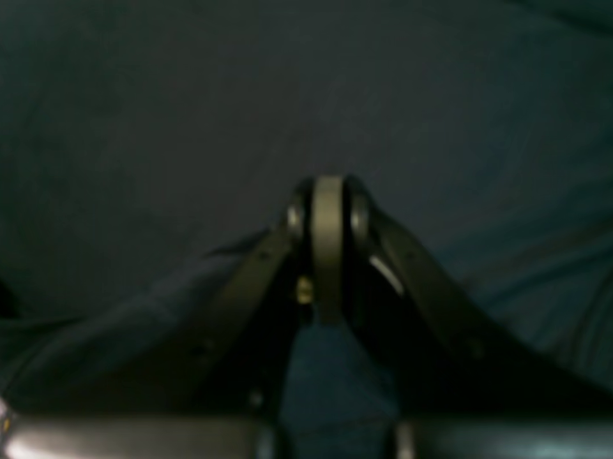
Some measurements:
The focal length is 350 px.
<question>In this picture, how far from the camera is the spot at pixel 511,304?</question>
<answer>~161 millimetres</answer>
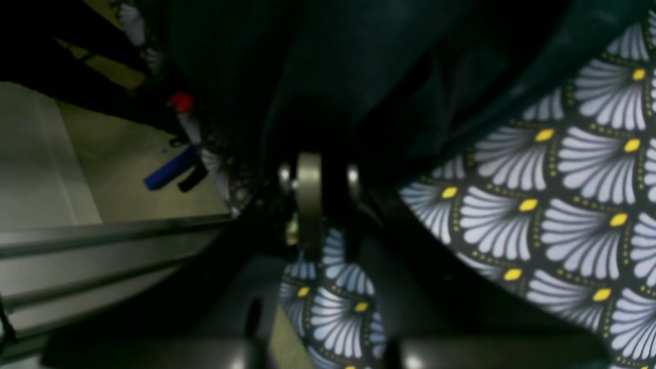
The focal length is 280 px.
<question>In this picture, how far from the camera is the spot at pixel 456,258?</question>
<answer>~64 millimetres</answer>
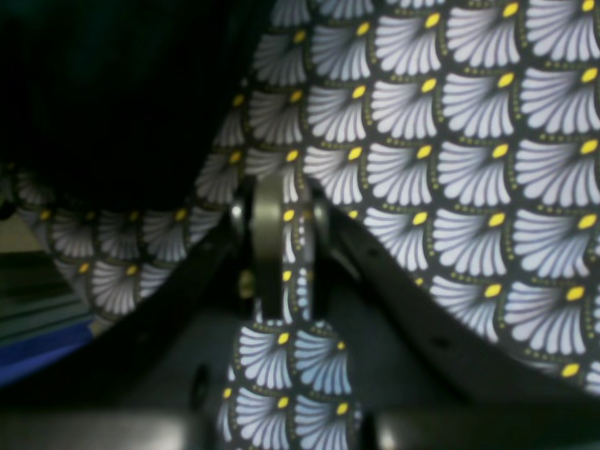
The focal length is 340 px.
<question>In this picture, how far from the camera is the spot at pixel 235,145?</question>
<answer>~162 millimetres</answer>
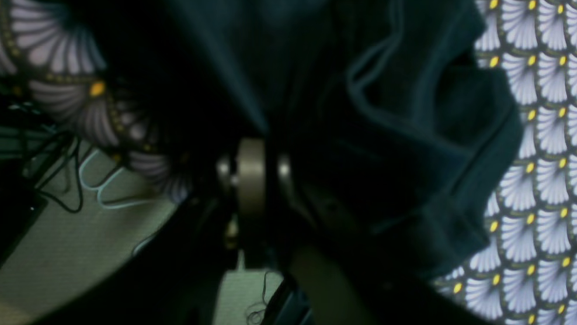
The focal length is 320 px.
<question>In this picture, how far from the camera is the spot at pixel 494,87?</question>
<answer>~138 millimetres</answer>
